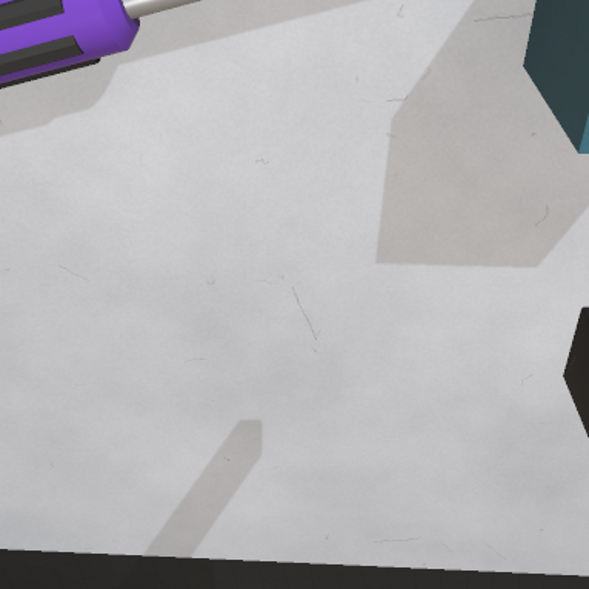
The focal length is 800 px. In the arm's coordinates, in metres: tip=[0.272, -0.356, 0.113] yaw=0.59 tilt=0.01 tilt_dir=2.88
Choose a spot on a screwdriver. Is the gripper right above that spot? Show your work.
Screwdriver: pixel (109, 6)
Going straight down, the gripper lands at: (280, 119)
Offset right in the picture ≈ -0.032 m
Offset up in the picture ≈ 0.033 m
Picture right, in the arm's axes = (cos(yaw), sin(yaw)) = (cos(0.59), sin(0.59)) = (0.831, 0.556)
Picture up, in the arm's axes = (-sin(yaw), cos(yaw)) = (-0.556, 0.831)
Move = offset right × picture right + offset up × picture up = -0.032 × (0.831, 0.556) + 0.033 × (-0.556, 0.831) = (-0.045, 0.010) m
Target = tip + move = (0.272, -0.356) + (-0.045, 0.010) = (0.227, -0.346) m
Length of the move = √((-0.045)² + 0.010²) = 0.046 m
Lined up (within 0.02 m)? 0.046 ≥ 0.02, so no
